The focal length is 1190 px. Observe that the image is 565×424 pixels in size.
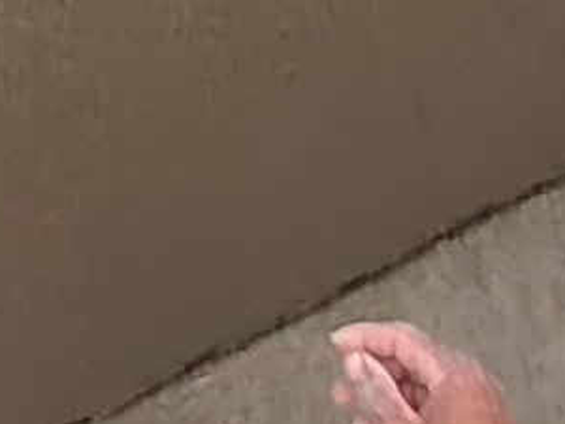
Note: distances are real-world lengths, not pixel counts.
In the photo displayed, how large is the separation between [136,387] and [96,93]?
0.784m

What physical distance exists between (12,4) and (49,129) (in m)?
0.143

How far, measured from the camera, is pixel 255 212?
114.3 cm

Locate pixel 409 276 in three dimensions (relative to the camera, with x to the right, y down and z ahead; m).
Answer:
(0.170, 0.085, 1.571)

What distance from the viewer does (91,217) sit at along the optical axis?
0.904m

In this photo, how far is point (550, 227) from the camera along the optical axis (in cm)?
160.3

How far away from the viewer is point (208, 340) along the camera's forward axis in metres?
1.456

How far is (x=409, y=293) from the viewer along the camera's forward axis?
158.0 cm

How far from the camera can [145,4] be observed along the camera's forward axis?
2.254 feet

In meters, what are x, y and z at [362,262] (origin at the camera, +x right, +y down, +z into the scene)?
(0.097, 0.061, 1.428)

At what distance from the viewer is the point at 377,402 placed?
2.103 feet

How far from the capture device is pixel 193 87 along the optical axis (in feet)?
2.634

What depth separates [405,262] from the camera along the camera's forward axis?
5.060ft

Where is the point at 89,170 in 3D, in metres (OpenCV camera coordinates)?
(-0.132, -0.029, 0.828)

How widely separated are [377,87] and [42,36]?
363 millimetres
